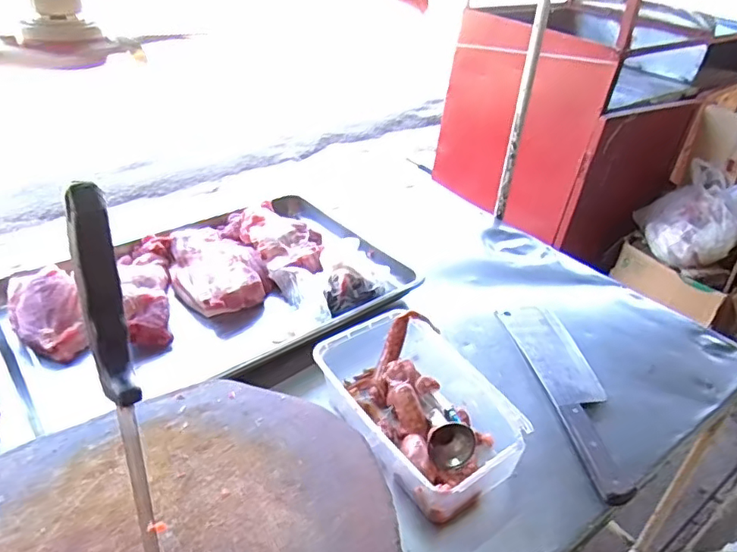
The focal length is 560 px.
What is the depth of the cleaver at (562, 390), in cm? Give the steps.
Endpoints: (524, 306), (632, 497)
True span: about 29.8 cm
Apparent span = sqrt((632 - 524)^2 + (497 - 306)^2) = 219 px
Depth = focal length * true span / apparent span = 560 * 29.8 / 219 = 76.2 cm
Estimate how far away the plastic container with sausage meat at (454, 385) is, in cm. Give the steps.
Endpoints: (350, 328), (491, 490)
True span: about 25.7 cm
Apparent span = sqrt((491 - 350)^2 + (490 - 328)^2) = 215 px
Depth = focal length * true span / apparent span = 560 * 25.7 / 215 = 66.9 cm
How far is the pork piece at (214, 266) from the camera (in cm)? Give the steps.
Endpoints: (169, 270), (267, 270)
True span: about 16.0 cm
Apparent span = 267 - 169 = 98 px
Depth = focal length * true span / apparent span = 560 * 16.0 / 98 = 91.4 cm
